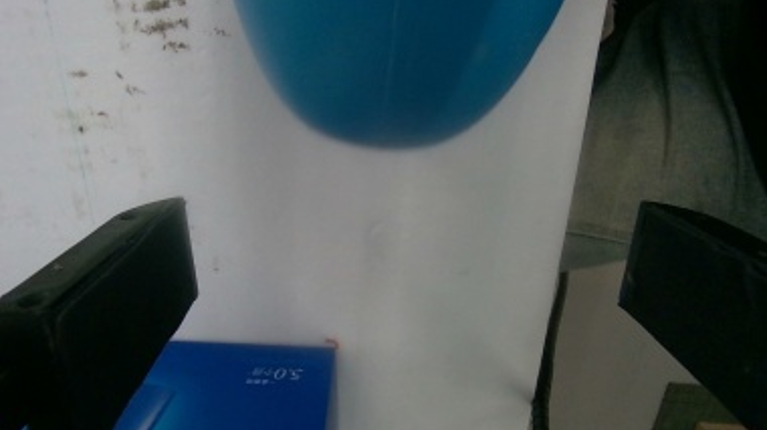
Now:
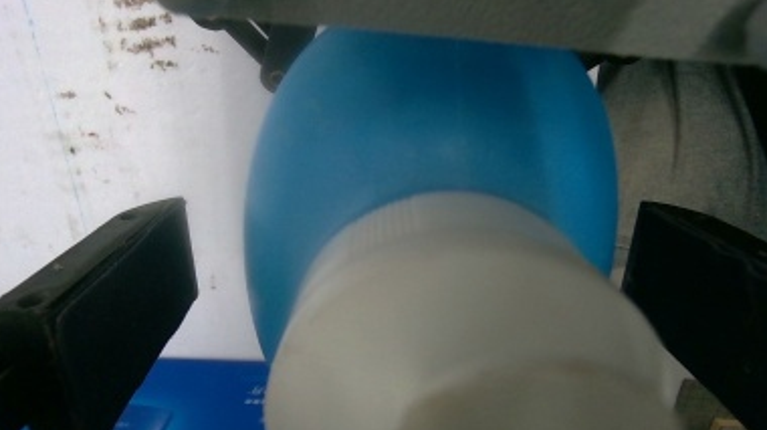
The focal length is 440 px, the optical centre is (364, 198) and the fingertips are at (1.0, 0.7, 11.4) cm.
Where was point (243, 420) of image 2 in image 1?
[245, 399]
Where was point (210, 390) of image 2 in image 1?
[213, 371]
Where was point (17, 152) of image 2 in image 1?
[25, 129]
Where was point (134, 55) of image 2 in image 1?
[146, 36]
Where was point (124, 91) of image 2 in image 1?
[135, 72]
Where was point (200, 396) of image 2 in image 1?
[203, 376]
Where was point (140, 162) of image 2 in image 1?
[148, 142]
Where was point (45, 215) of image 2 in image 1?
[50, 193]
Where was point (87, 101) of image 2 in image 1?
[98, 81]
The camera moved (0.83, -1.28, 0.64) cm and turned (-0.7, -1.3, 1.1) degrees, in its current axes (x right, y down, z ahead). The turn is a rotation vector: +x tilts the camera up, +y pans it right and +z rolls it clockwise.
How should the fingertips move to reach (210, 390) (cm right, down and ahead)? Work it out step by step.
Match in image 1: (213, 371)
Lens distortion: small
With the camera's turn undone = (213, 371) rotated by (0.7, 1.3, -1.1) degrees = (228, 366)
Disparity in y = 366 − 390 = -24 px
Pixels from centre = 366 − 198 = 168 px
Depth = (focal length × move down − pixels from centre × move ahead) ÷ disparity = (440 × (-1.28) − 168 × 0.64) ÷ (-24) = (-563.2 − 107.52) ÷ (-24) = -670.72 ÷ (-24) = 27.9 cm
Right of the camera ≈ -9.8 cm
Down from the camera ≈ 12.4 cm
Offset = (right, down, depth) − fingertips = (-9.8, 12.4, 27.9) − (1.0, 0.7, 11.4) = (-10.8, 11.7, 16.5) cm
Between the fingers? no
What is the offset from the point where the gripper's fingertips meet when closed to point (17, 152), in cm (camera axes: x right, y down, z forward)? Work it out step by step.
Match in image 1: (25, 129)
Lens distortion: small
With the camera's turn undone = (25, 129) rotated by (0.7, 1.3, -1.1) degrees = (39, 131)
Disparity in x = 39 − 17 = 22 px
Pixels from centre = 39 − 364 = -325 px
Depth = (focal length × move right − pixels from centre × move ahead) ÷ disparity = (440 × 0.83 − (-325) × 0.64) ÷ 22 = (365.2 − (-208)) ÷ 22 = 573.2 ÷ 22 = 26.1 cm
Right of the camera ≈ -20.9 cm
Down from the camera ≈ -2.7 cm
Offset = (right, down, depth) − fingertips = (-20.9, -2.7, 26.1) − (1.0, 0.7, 11.4) = (-21.9, -3.4, 14.7) cm
Between the fingers? no
